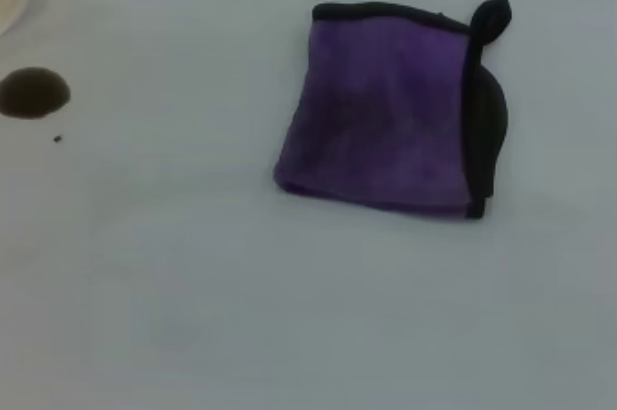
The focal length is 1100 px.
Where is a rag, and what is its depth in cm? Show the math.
Location: (391, 113)
Edge pixels: (304, 80), (506, 114)
Span in the image = sqrt((506 - 304)**2 + (114 - 80)**2) = 205 px
True span ~ 10.9 cm
Distance from the camera = focal length * true span / span in the image = 1100 * 10.9 / 205 = 58.5 cm
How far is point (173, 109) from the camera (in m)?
0.588
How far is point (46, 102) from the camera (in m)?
0.591
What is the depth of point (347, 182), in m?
0.558
